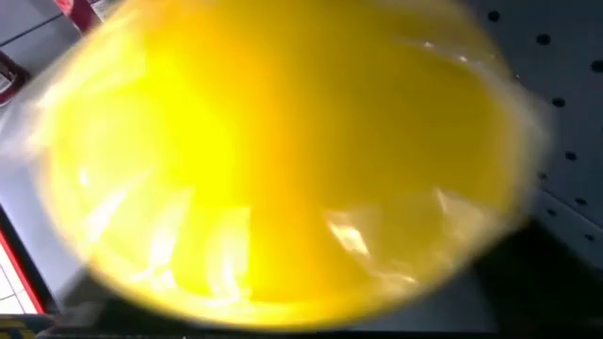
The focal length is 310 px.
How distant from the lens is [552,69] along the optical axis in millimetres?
159

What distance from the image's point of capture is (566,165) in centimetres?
18.4

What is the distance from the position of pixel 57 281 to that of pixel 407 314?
26.2 centimetres

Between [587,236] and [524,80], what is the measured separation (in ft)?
0.39

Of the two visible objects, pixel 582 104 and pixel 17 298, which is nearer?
pixel 582 104

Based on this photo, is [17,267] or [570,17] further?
[17,267]

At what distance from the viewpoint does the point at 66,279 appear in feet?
0.78

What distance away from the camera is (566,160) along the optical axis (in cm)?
18.2

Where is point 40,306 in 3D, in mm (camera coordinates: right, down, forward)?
(-191, 100, 229)

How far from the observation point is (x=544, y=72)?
163 mm

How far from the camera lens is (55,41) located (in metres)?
0.37

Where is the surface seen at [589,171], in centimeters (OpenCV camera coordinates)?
(16.5, 0.1, 17.7)

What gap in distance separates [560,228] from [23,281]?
15.59 inches

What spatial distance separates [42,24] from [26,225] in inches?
10.83

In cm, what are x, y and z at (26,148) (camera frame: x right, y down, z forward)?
(-26.1, -2.1, 29.5)

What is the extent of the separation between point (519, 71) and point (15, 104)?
0.44 metres

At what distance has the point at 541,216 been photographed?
0.22 meters

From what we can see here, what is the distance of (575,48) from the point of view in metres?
0.15

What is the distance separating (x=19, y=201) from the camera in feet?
0.88

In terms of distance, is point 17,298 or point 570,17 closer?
point 570,17
